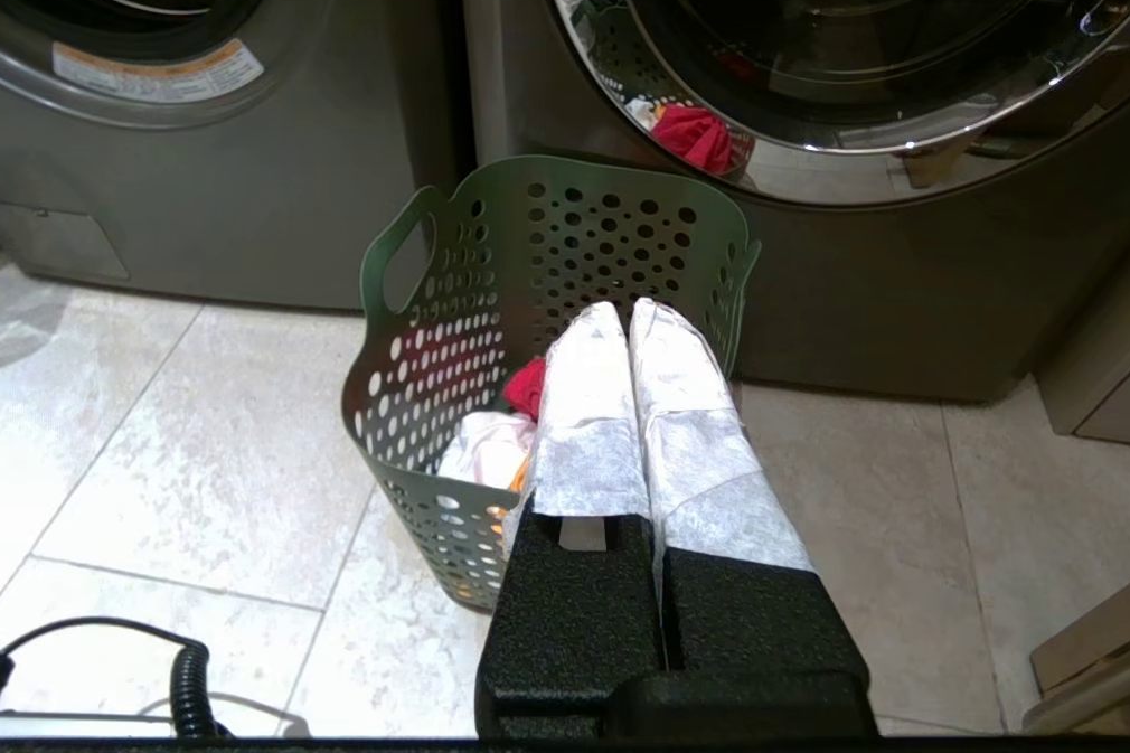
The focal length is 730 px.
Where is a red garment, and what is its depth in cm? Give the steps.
Location: (690, 130)
Endpoints: (662, 115), (730, 155)
Apparent size = sqrt((730 - 662)^2 + (155 - 115)^2) = 79 px
Real size ≈ 7.4 cm
Depth = focal length * real size / apparent size = 730 * 7.4 / 79 = 68.4 cm
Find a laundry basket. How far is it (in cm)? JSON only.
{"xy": [566, 234], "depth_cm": 78.0}
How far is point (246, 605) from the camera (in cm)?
73.0
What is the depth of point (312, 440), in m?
0.864
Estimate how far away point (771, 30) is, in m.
0.612
